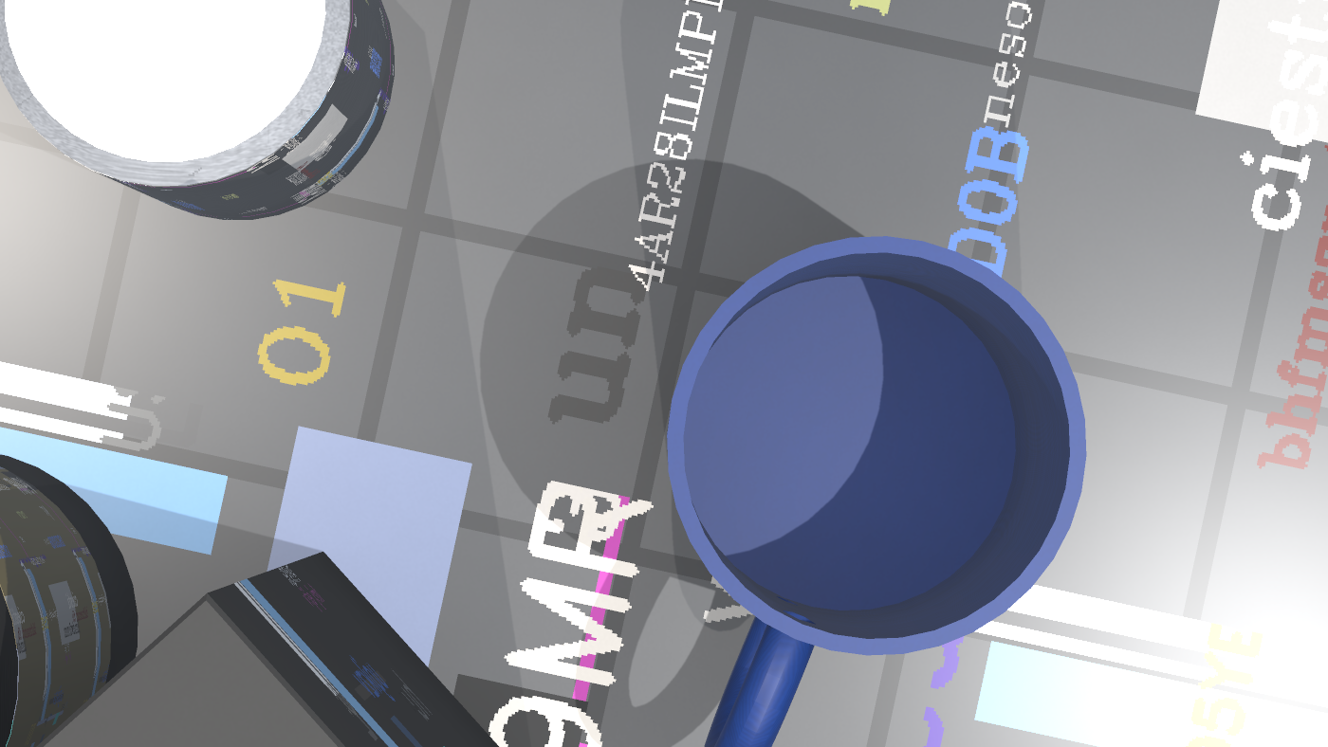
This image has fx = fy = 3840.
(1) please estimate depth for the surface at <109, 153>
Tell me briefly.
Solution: Depth: 27 in.
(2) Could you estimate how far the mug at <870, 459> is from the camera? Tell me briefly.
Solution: Somewhere near 32 in.
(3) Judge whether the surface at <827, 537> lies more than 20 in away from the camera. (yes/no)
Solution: Yes
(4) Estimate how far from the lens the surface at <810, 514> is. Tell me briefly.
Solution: It's about 32 in away.
